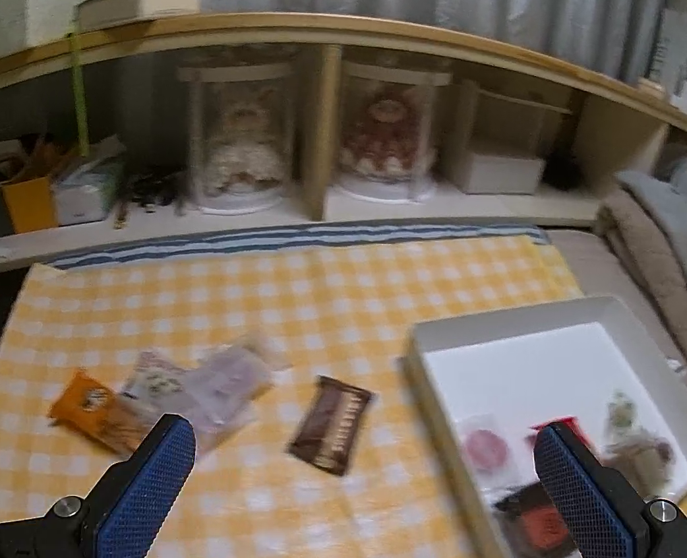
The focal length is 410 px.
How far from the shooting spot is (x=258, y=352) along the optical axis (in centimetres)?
39.0

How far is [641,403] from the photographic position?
1.285ft

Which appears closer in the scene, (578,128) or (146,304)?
(146,304)

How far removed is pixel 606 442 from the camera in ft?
1.140

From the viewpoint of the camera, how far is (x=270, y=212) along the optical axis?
23.02 inches

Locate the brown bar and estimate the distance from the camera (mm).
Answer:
(331, 425), 346 mm

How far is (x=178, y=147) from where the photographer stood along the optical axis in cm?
70.4

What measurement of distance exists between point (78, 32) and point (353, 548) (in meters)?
0.581

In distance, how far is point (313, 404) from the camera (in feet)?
1.175

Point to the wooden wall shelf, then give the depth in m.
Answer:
[337, 35], 0.420 m

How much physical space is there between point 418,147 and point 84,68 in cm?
61.4

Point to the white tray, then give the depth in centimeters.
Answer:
[502,510], 28.2 centimeters

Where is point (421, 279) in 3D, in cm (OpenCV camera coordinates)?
(9.6, 0.0, 50.6)

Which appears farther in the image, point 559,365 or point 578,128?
point 578,128

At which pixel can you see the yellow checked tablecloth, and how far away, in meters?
(297, 556), 0.258 meters

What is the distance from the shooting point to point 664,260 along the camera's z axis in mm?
542

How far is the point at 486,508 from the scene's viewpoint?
26.1cm

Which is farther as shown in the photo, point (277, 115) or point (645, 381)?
point (277, 115)

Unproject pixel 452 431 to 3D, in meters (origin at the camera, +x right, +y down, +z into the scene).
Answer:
(0.088, 0.123, 0.311)

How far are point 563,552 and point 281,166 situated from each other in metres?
0.587

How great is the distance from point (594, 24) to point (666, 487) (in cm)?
100.3
